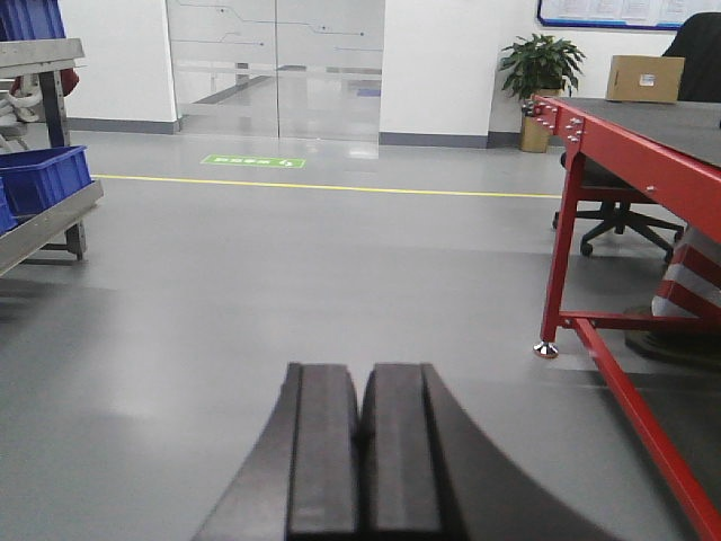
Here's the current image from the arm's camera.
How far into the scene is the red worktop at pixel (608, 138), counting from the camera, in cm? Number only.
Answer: 146.0
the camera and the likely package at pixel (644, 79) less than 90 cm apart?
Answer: No.
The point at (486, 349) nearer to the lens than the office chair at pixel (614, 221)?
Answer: Yes.
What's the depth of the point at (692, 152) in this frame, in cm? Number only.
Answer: 117.6
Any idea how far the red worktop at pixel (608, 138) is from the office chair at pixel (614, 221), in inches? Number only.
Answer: 55.4
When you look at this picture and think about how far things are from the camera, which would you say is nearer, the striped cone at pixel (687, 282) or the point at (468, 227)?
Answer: striped cone at pixel (687, 282)
